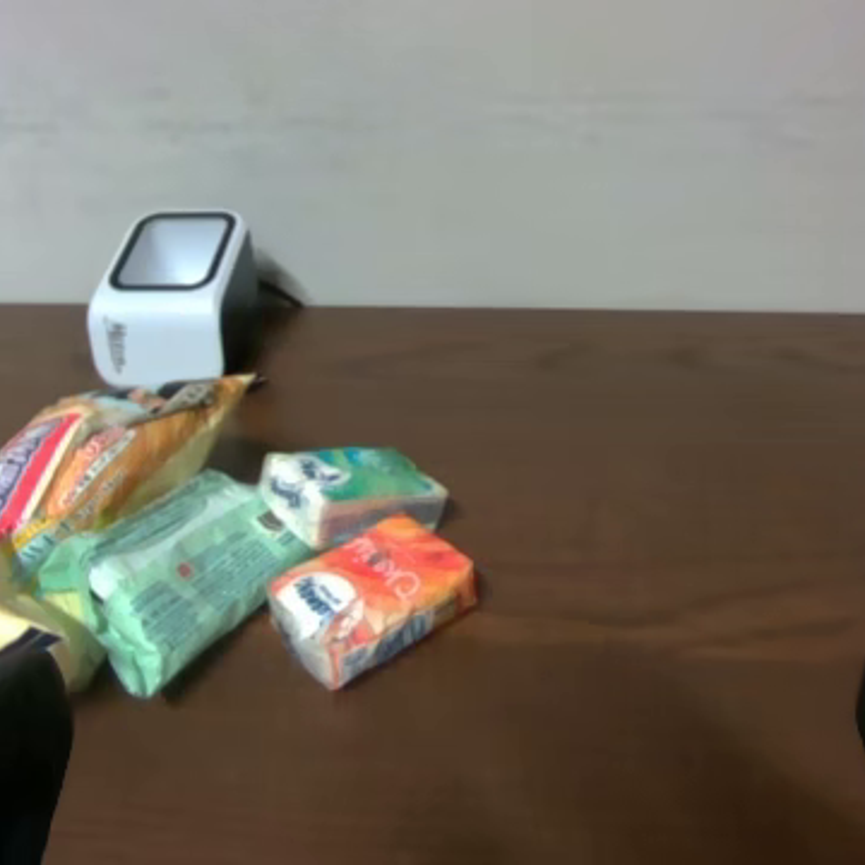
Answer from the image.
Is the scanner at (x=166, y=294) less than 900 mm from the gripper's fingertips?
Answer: yep
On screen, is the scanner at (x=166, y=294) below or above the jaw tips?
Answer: above
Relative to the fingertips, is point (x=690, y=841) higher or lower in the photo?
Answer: lower
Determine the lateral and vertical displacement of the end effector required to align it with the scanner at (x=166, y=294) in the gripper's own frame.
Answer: left by 179 mm, down by 55 mm
